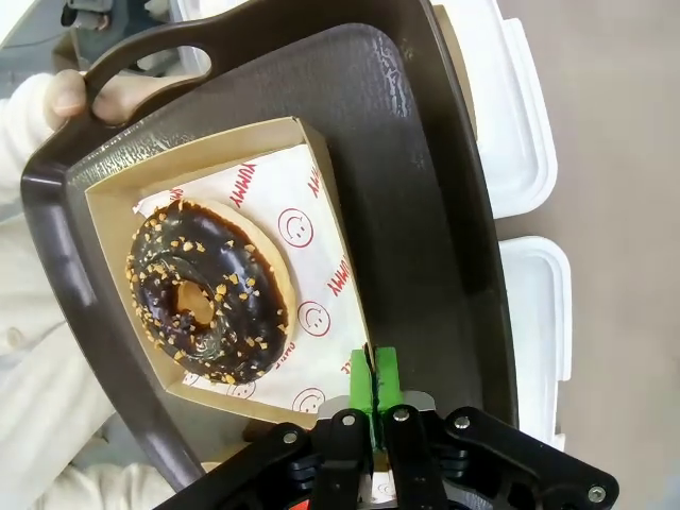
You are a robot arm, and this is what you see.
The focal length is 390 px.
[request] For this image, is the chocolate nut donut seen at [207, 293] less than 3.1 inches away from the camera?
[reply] No
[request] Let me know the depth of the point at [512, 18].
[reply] 11.4 inches
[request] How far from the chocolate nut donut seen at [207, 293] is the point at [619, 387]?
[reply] 19.9 inches
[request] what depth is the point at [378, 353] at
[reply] 5.5 inches
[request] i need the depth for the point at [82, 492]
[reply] 14.6 inches
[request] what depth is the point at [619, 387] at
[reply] 15.3 inches
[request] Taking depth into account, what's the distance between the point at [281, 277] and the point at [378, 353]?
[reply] 1.9 inches
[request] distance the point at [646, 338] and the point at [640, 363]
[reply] 1.5 inches
